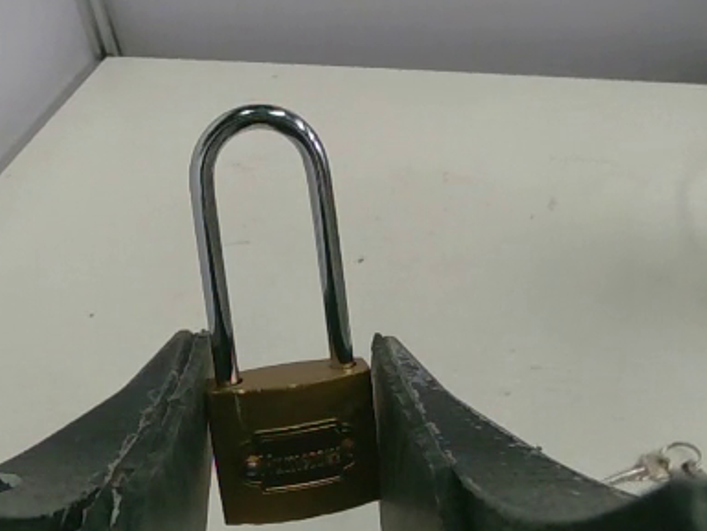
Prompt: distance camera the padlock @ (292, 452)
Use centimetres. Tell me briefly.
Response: Looking through the camera, the padlock @ (292, 452) is about 12.5 cm away.

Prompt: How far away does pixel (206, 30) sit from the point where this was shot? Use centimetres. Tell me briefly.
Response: The distance from the camera to pixel (206, 30) is 85.8 cm.

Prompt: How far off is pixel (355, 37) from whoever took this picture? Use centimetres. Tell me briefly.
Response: Pixel (355, 37) sits 82.3 cm from the camera.

